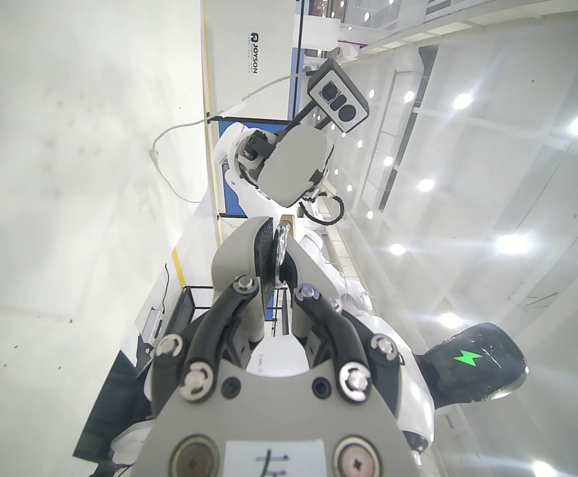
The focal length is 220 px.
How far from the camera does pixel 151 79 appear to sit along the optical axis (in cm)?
29.8

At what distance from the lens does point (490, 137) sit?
4276mm

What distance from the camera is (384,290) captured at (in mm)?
7527

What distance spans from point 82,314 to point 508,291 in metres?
6.34

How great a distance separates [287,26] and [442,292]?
6542 millimetres

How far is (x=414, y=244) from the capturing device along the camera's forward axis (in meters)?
6.51

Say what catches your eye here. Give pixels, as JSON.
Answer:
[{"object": "curved silver shackle", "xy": [281, 246]}]

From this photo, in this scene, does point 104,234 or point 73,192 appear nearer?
point 73,192

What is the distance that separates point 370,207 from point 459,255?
3.60 meters

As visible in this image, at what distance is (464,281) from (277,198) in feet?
22.02

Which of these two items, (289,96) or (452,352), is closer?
(452,352)

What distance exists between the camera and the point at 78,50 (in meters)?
0.17

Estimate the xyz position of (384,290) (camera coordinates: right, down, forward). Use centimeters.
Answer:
(364.6, 181.9, 750.1)

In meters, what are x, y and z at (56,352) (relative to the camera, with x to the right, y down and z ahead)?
(-0.209, 0.106, 0.183)

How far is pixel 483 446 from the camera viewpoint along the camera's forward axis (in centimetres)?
389.9

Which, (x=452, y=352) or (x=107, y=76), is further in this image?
(x=452, y=352)

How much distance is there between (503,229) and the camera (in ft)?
13.76

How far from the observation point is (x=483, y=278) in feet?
15.23
